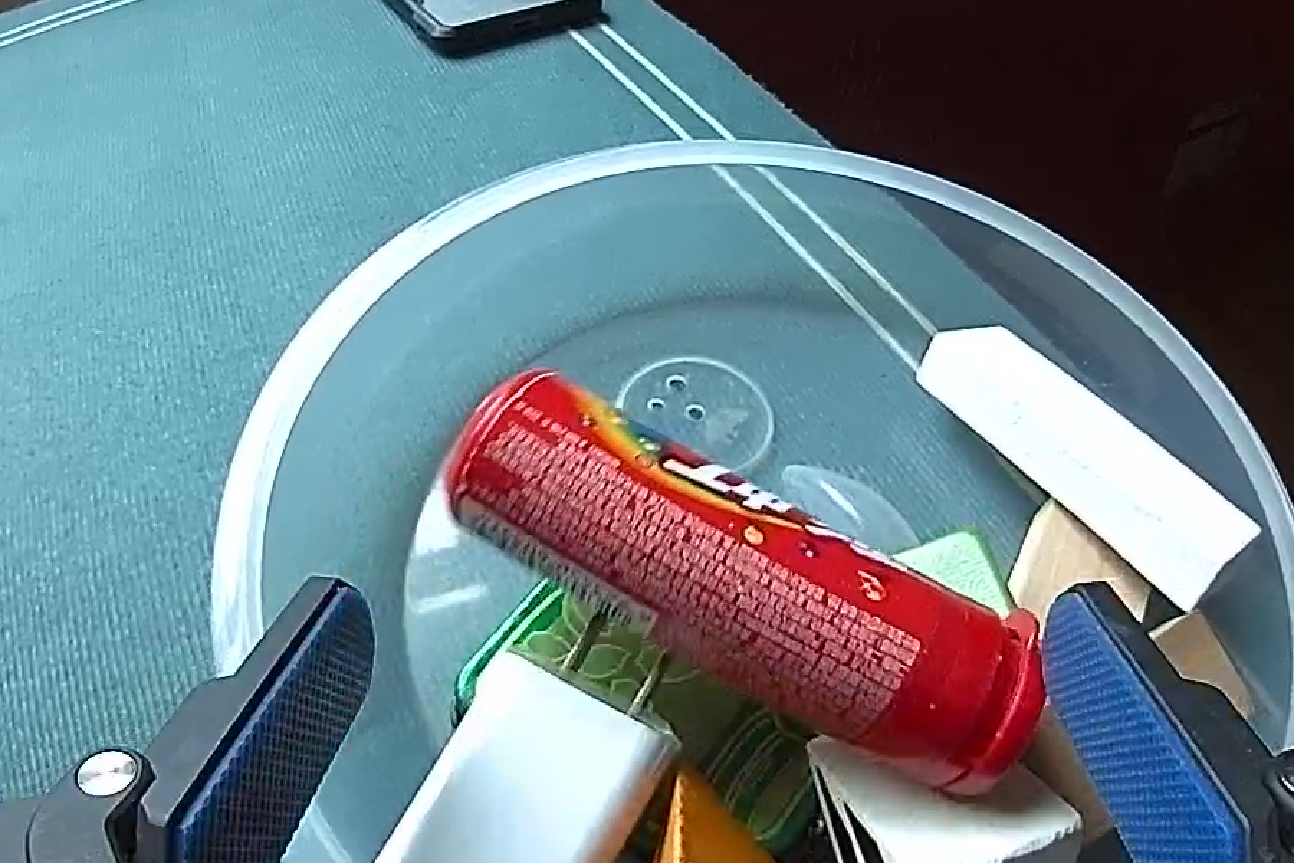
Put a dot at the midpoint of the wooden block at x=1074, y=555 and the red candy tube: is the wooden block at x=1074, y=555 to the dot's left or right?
right
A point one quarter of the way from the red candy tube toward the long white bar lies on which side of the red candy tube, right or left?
right
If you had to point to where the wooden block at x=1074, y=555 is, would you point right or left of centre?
right
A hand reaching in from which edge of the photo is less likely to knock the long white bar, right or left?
left
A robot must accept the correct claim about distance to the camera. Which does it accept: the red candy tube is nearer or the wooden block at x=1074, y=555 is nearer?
the red candy tube is nearer
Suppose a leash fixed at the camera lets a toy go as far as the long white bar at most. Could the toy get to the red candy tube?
yes
